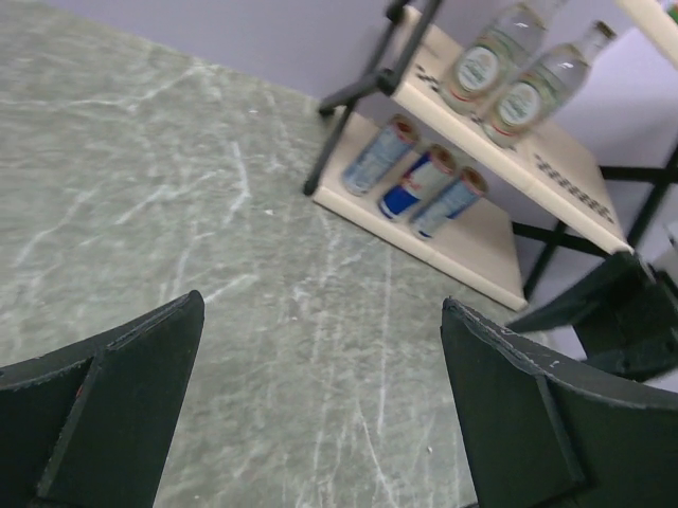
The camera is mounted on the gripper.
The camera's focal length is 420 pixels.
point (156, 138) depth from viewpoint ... 54.1 cm
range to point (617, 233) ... 64.6 cm
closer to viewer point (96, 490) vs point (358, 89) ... point (96, 490)
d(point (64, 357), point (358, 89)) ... 53.3 cm
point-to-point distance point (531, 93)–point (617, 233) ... 29.5 cm
